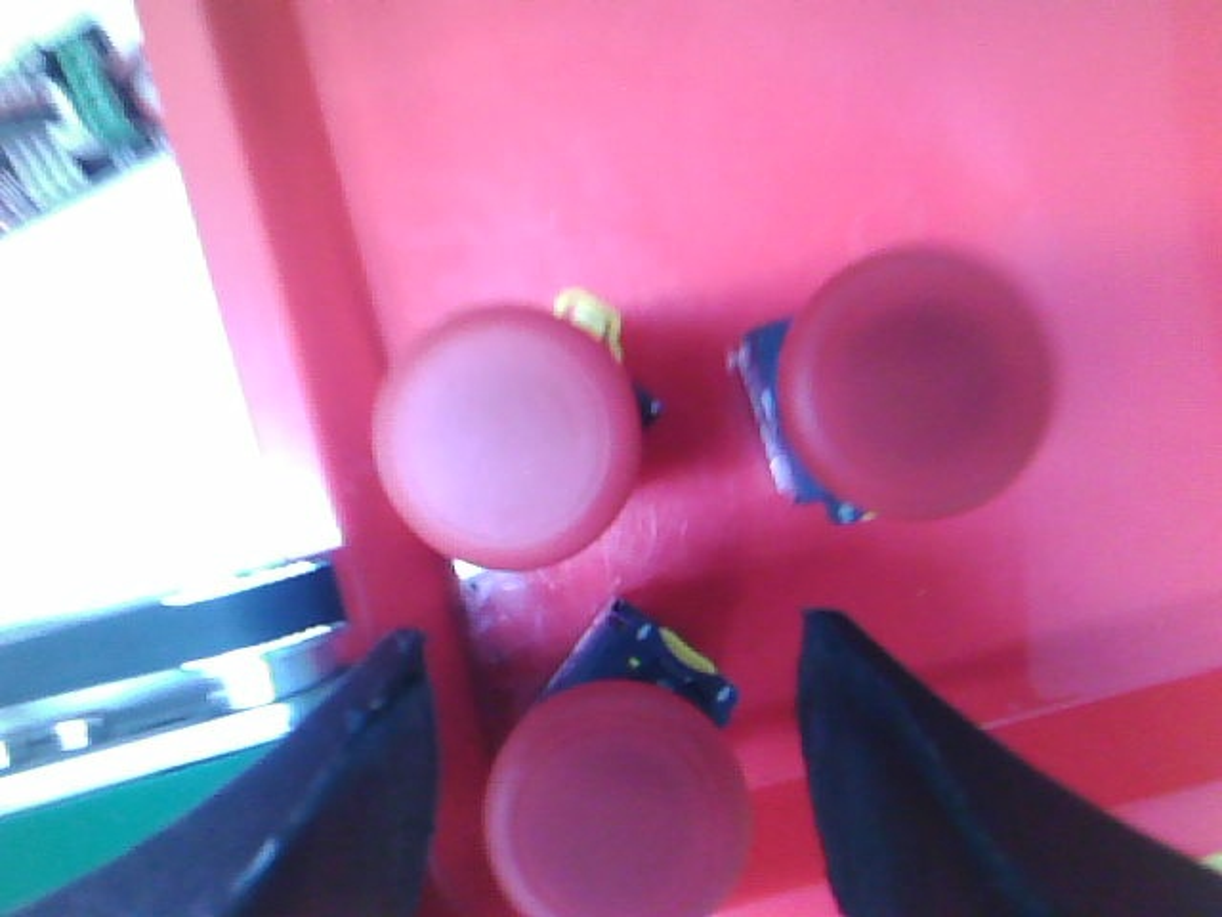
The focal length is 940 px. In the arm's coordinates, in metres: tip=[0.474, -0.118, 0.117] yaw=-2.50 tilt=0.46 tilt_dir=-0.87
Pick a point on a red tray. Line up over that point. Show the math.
Red tray: pixel (401, 163)
Spot straight below the gripper: (632, 671)
Error right in the image: about -0.051 m
Error up in the image: about 0.104 m
Image right, in the arm's axes = (cos(yaw), sin(yaw)) = (cos(-2.50), sin(-2.50)) = (-0.801, -0.598)
Image up, in the arm's axes = (-sin(yaw), cos(yaw)) = (0.598, -0.801)
Move = error right * image right + error up * image up = -0.051 * (-0.801, -0.598) + 0.104 * (0.598, -0.801) = (0.103, -0.053) m
Target = tip + move = (0.474, -0.118) + (0.103, -0.053) = (0.577, -0.171) m
Length of the move = sqrt(0.103^2 + (-0.053)^2) = 0.116 m
Lined up already (within 0.02 m)? 0.116 >= 0.02, so no
